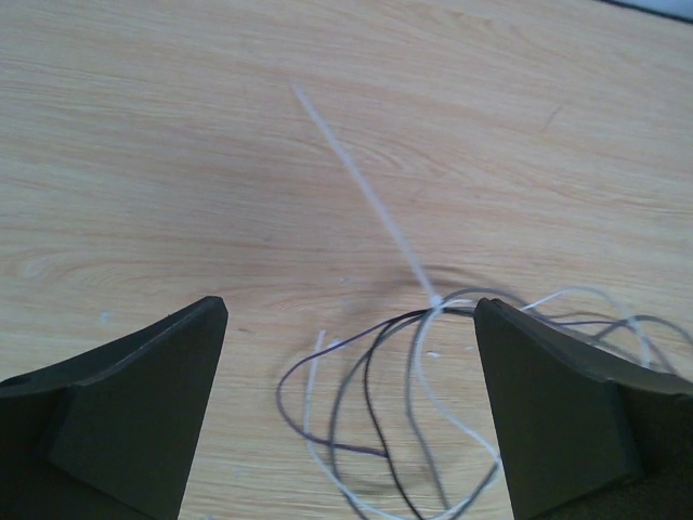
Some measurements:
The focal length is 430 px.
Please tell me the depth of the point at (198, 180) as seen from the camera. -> ~29.4 centimeters
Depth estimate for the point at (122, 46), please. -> ~31.6 centimeters
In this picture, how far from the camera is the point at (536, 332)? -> ~10.6 centimeters
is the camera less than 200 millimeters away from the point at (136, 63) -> no
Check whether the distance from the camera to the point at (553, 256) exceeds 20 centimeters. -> yes
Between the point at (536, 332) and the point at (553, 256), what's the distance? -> ~25.6 centimeters
